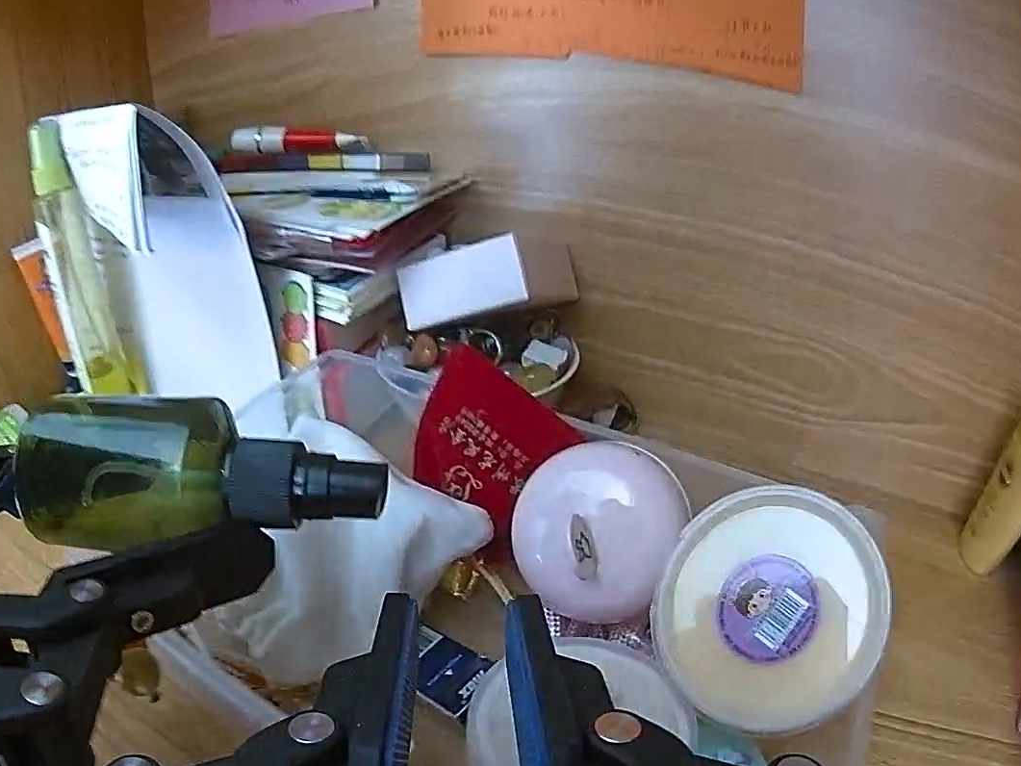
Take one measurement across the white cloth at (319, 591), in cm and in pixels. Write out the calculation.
Real span ≈ 9.0 cm
Endpoints: (249, 655), (432, 489)
Span in the image = √((432 - 249)² + (655 - 489)²) = 247 px
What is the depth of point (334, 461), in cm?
13.8
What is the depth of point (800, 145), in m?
0.223
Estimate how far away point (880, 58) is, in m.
0.173
